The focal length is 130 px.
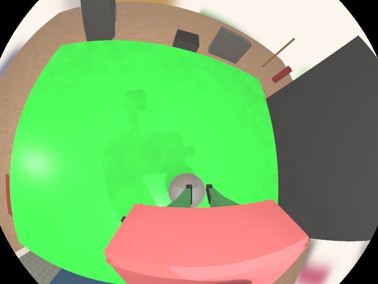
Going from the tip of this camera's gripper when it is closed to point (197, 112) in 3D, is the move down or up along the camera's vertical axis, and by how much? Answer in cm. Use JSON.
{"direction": "up", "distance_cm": 12.8}

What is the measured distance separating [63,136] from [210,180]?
0.349m

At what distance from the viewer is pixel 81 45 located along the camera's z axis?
240 mm

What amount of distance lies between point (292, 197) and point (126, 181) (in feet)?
2.070

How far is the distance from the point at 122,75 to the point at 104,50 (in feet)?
0.477

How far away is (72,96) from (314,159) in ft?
2.682

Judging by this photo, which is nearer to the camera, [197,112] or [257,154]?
[197,112]

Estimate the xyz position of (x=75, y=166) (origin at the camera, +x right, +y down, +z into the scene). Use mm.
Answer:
(-231, 50, 186)

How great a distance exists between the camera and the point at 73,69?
22.1 cm

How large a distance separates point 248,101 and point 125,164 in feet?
1.337

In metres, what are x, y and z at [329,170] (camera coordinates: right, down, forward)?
(0.521, 0.106, 0.258)

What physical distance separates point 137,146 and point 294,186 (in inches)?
24.32

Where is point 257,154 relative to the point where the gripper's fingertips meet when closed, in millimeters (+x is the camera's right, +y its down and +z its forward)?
(190, -20, 196)

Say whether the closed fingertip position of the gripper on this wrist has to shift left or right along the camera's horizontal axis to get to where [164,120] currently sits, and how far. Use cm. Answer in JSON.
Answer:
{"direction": "left", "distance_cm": 6.6}

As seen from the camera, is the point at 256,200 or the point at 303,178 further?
the point at 303,178

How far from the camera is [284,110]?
50.1 centimetres

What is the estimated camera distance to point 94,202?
0.184 meters

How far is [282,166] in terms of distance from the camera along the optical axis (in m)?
0.489

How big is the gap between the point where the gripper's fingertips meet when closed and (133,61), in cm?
35.6

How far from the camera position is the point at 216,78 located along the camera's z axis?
36.9cm

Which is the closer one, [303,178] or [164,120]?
[164,120]

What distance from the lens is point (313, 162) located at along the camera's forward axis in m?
0.336

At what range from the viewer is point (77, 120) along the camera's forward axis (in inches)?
8.15

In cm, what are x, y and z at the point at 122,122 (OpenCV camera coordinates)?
(-14.0, -4.1, 24.4)

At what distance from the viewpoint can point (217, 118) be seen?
0.325m
